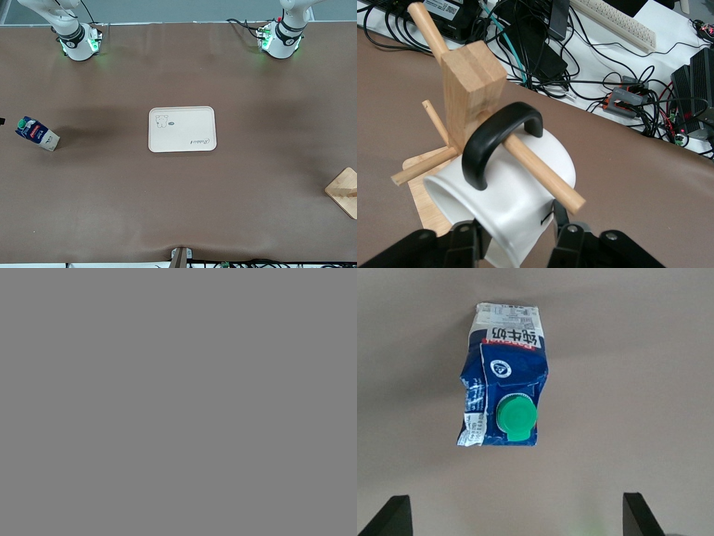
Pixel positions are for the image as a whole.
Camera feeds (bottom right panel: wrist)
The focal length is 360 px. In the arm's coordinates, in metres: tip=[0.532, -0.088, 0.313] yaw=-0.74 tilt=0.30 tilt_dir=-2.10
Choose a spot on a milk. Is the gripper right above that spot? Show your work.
Milk: pixel (506, 390)
Going straight down, the gripper lands at: (514, 381)
Gap right in the picture ≈ -0.006 m
Gap up in the picture ≈ -0.007 m
Picture right, in the arm's axes = (cos(yaw), sin(yaw)) = (cos(-0.74), sin(-0.74)) = (0.738, -0.674)
Picture up, in the arm's axes = (-sin(yaw), cos(yaw)) = (0.674, 0.738)
Move = gap right * picture right + gap up * picture up = -0.006 * (0.738, -0.674) + (-0.007) * (0.674, 0.738) = (-0.009, -0.001) m
Target = tip + move = (0.532, -0.088) + (-0.009, -0.001) = (0.523, -0.089) m
Length of the move = sqrt((-0.009)^2 + (-0.001)^2) = 0.009 m
Lined up (within 0.02 m)? 0.009 < 0.02, so yes
